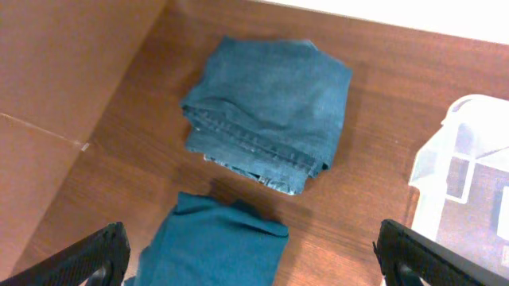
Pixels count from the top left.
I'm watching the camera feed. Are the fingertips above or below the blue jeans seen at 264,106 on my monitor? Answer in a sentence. The fingertips appear below the blue jeans seen at 264,106 in the image.
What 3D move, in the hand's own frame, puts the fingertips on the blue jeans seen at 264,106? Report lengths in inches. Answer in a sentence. In the end effector's own frame, reaching the blue jeans seen at 264,106 takes a move of 0.6 inches to the right, 2.3 inches down and 13.2 inches forward.
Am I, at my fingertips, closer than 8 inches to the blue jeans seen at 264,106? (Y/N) N.
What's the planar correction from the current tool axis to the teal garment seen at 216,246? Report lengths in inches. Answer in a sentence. It's 2.2 inches to the left and 8.8 inches down in the gripper's frame.
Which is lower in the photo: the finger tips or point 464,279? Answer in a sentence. In the photo, point 464,279 appears lower than the finger tips.
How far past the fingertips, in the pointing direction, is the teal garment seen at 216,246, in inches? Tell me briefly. 7.7 inches.
